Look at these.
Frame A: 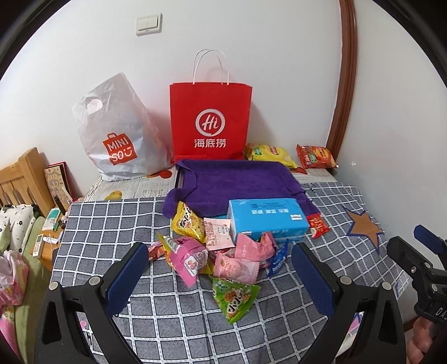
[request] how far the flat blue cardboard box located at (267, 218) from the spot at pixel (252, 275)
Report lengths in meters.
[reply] 0.113 metres.
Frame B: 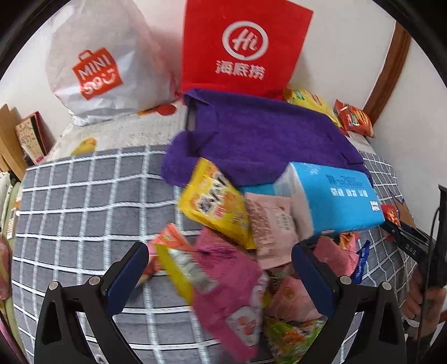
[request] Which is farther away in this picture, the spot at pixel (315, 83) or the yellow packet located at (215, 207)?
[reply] The spot at pixel (315, 83).
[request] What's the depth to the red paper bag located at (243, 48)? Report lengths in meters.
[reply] 0.230 metres.
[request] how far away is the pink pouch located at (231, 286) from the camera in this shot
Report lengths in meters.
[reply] 0.097 metres.
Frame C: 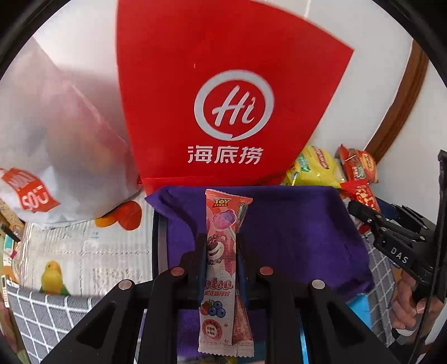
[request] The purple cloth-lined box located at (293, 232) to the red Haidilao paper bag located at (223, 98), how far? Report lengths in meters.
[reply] 0.221 metres.
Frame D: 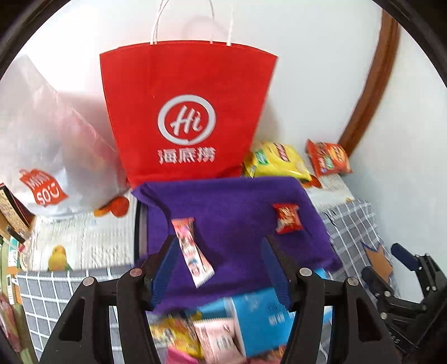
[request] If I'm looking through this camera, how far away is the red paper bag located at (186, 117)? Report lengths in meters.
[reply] 0.225 metres.
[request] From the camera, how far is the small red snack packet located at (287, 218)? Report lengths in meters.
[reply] 0.311 metres.
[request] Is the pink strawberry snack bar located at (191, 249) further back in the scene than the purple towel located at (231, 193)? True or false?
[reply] False.
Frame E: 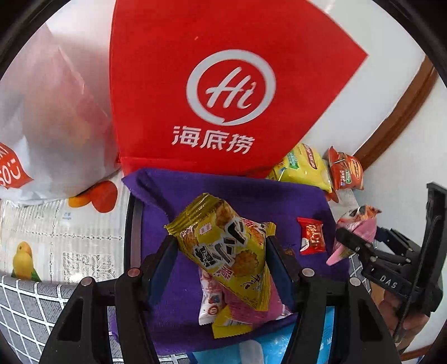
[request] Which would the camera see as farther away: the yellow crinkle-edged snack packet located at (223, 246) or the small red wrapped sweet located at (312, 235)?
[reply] The small red wrapped sweet.
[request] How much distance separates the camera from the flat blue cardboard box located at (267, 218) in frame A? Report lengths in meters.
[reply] 0.318 metres.
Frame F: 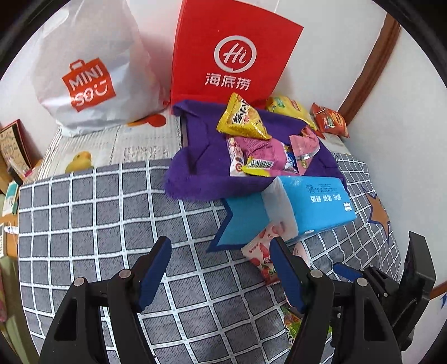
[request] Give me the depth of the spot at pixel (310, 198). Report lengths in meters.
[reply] 0.215 metres.
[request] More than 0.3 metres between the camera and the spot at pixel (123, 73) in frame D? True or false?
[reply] False.
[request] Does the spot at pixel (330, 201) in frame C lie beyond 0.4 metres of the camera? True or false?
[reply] False.
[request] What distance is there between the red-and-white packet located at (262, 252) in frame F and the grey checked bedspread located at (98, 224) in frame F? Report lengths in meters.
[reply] 0.215 metres.
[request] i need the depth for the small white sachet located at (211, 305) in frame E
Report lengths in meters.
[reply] 0.158 metres.
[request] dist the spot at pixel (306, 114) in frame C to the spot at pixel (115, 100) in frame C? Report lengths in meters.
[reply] 0.283 metres.
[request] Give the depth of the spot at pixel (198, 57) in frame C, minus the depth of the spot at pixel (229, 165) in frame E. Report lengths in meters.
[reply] -0.121 metres.
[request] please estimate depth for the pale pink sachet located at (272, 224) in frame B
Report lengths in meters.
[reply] 0.156 metres.
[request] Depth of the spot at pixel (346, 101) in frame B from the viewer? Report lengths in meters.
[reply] 0.436 metres.
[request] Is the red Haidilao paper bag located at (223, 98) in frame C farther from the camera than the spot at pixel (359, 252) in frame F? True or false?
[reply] False.
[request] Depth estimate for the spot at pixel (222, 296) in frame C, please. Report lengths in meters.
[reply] 0.090 metres.
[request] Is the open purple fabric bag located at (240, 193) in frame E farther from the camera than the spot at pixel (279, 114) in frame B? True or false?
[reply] False.
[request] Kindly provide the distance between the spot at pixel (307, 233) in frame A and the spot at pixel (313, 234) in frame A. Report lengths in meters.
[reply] 0.015 metres.
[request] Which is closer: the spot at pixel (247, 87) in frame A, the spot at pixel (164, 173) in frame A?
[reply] The spot at pixel (247, 87) in frame A.
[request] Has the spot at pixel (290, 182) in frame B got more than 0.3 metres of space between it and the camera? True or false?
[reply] False.
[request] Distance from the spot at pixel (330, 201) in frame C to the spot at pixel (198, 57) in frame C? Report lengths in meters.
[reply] 0.322 metres.
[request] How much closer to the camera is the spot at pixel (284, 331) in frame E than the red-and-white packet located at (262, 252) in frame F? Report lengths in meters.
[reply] 0.061 metres.
